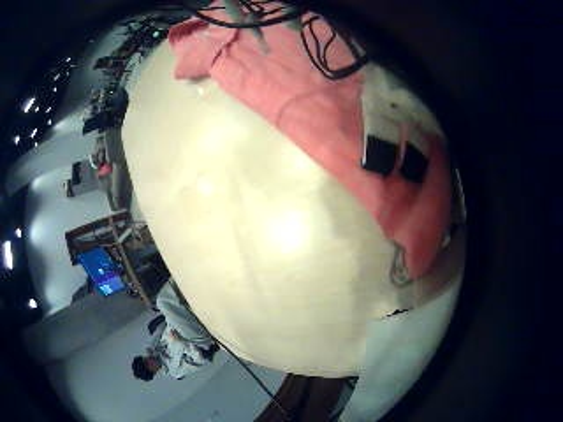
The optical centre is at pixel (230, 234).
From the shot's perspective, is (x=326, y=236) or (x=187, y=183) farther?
(x=187, y=183)

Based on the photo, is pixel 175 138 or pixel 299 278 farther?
pixel 175 138

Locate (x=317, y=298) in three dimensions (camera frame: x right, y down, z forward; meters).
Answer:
(0.075, 0.056, 0.093)

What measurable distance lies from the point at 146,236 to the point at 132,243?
48.5cm

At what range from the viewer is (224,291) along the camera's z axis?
6.90 inches

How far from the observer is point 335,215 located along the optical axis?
69 millimetres

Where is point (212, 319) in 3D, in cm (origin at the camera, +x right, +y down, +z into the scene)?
(-3.9, 18.0, 24.6)

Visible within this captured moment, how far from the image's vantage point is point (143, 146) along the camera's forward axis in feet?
0.639

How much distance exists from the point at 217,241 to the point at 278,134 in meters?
0.117

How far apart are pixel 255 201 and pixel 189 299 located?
28.8 centimetres

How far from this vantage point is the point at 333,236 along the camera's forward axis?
74mm

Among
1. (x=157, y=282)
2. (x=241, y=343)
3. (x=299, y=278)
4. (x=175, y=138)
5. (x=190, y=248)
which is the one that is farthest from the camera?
(x=157, y=282)

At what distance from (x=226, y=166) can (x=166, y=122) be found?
0.130 metres

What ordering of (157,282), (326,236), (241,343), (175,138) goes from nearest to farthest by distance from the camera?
1. (326,236)
2. (175,138)
3. (241,343)
4. (157,282)

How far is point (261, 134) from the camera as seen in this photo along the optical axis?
0.079 meters

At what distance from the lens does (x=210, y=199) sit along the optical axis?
0.132 meters

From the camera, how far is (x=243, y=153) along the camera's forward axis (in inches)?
3.66

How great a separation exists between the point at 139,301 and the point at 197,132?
99.03 inches

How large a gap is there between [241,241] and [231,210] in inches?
1.25

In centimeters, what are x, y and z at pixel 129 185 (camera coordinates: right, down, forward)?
(-251.2, -120.7, 265.1)

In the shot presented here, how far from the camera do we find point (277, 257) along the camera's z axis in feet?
0.351

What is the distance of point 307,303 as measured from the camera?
10.2cm

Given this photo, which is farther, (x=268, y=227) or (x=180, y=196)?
(x=180, y=196)
